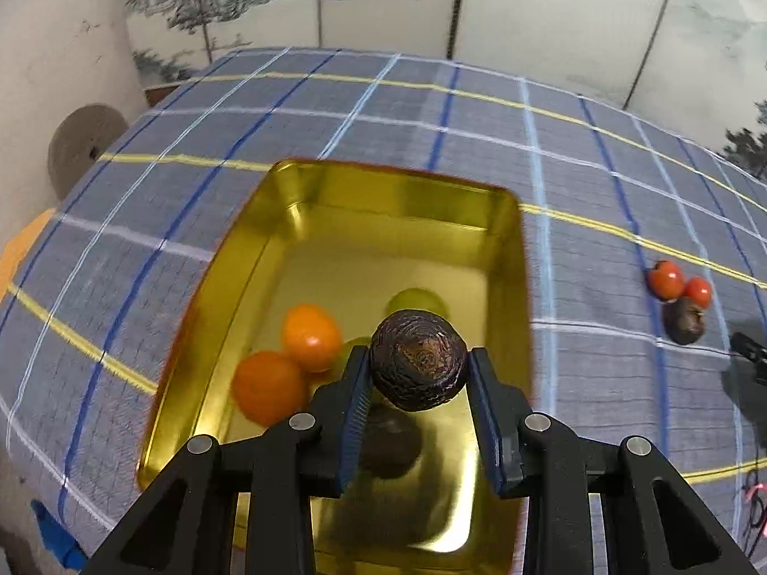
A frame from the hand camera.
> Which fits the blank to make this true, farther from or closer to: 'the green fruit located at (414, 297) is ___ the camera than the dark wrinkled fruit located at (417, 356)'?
Farther from.
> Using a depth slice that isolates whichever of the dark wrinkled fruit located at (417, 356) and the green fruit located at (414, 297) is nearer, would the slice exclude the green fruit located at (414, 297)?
Yes.
